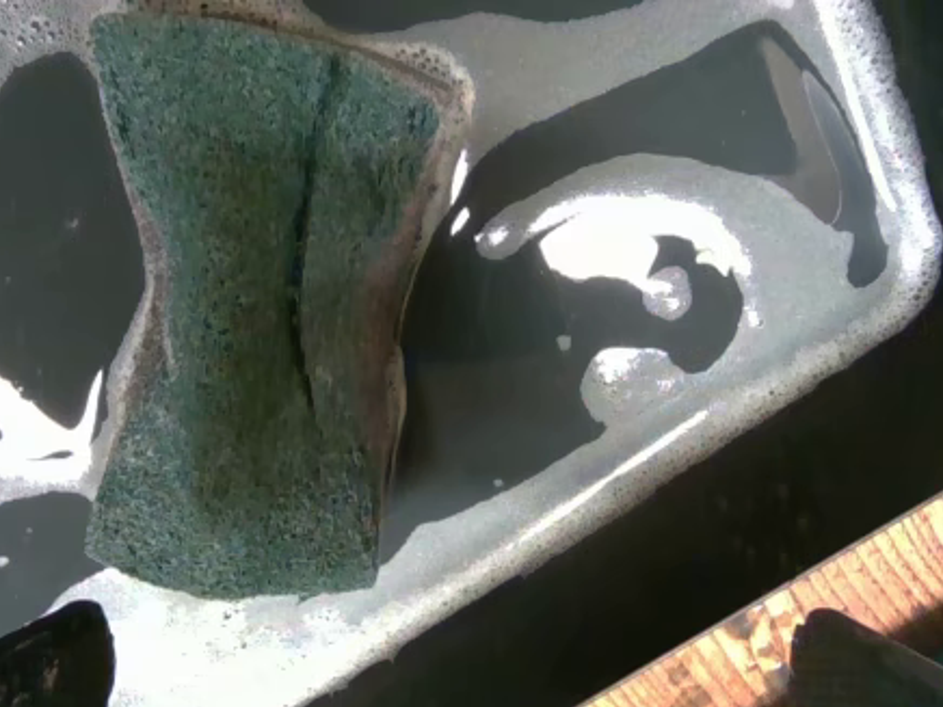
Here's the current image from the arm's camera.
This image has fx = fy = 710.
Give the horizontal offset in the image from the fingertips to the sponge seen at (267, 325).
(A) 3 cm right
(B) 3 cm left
B
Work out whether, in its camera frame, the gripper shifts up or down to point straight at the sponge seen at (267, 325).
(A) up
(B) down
A
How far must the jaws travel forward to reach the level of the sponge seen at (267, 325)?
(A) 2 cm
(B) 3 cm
B
